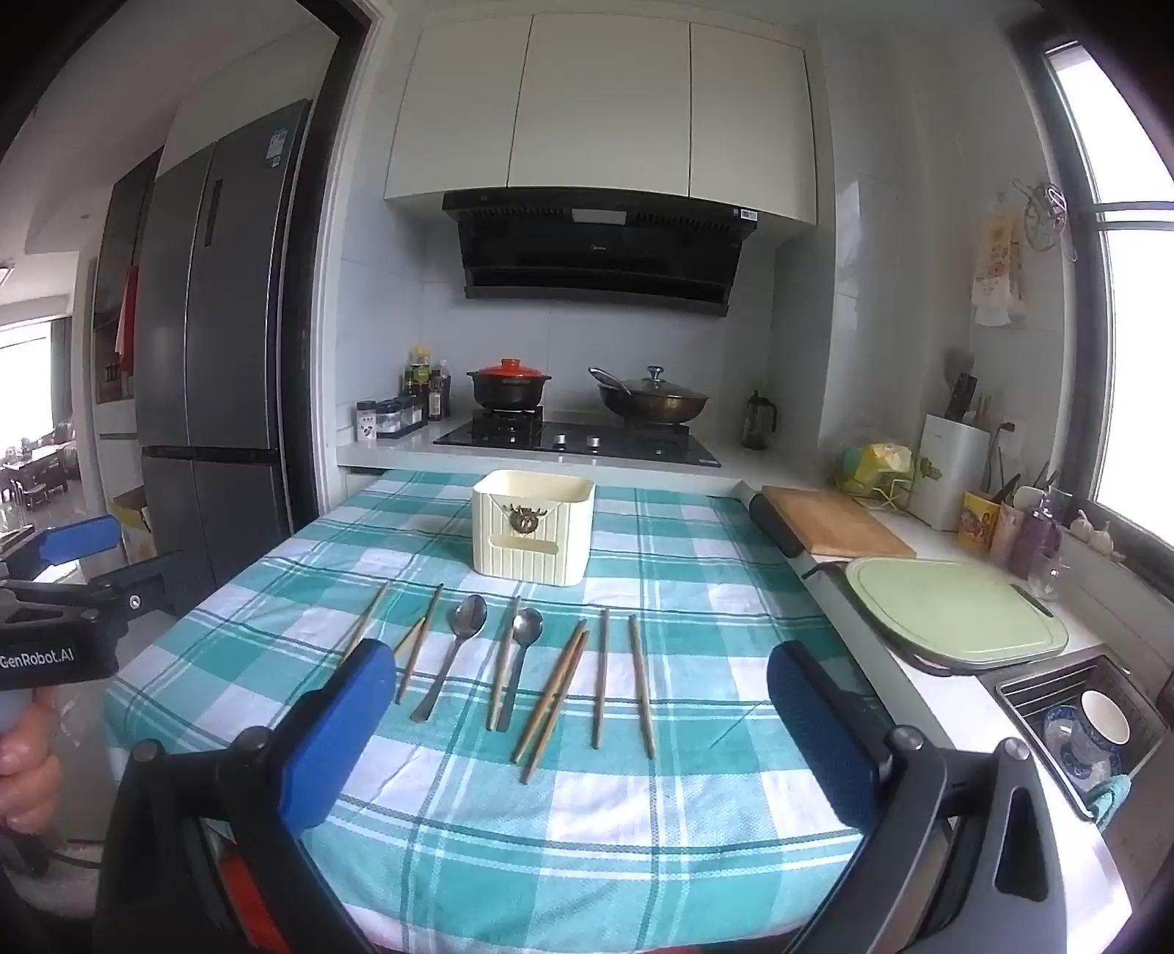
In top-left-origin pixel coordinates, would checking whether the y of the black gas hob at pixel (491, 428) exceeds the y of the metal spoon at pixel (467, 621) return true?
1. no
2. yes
1. no
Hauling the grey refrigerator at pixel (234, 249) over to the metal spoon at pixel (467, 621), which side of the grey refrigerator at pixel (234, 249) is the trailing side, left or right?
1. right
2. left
2. left
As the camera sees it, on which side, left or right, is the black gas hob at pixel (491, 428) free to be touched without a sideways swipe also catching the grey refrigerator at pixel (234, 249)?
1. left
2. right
2. right
